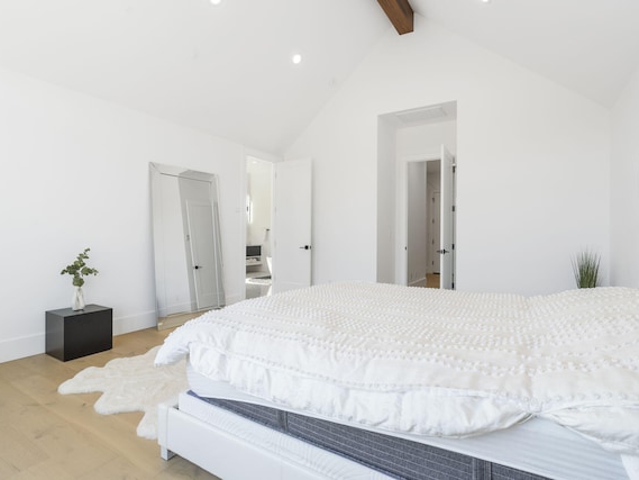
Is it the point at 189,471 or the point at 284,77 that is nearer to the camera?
the point at 189,471

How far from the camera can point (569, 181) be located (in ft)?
12.3

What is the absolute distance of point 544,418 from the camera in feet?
3.20

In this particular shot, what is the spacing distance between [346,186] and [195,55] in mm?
2496

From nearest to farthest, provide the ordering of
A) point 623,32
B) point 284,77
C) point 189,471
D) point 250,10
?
1. point 189,471
2. point 623,32
3. point 250,10
4. point 284,77

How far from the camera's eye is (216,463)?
60.8 inches

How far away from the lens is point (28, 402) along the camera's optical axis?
7.81ft

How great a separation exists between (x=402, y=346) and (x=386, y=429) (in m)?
0.28

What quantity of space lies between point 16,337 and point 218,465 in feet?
8.81

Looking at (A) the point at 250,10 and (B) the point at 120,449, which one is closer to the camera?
(B) the point at 120,449

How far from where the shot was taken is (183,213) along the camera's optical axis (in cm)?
441

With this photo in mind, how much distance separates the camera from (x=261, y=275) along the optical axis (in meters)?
8.34

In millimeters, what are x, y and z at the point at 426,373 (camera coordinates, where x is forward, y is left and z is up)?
(1109, -329, -410)

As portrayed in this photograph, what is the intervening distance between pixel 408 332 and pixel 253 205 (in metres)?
7.84

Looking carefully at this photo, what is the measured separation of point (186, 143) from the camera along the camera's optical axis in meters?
4.49

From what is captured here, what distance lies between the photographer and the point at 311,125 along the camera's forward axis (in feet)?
18.4

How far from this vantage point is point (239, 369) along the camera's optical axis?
143 cm

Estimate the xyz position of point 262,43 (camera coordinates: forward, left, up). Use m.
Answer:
(4.03, 0.62, 2.15)

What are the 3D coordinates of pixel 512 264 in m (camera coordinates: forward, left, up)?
(4.04, -2.18, -0.28)

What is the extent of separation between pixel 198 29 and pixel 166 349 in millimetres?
3103

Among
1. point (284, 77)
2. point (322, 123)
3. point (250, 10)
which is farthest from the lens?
point (322, 123)

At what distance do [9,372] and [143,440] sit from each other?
67.8 inches

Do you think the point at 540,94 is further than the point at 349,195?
No
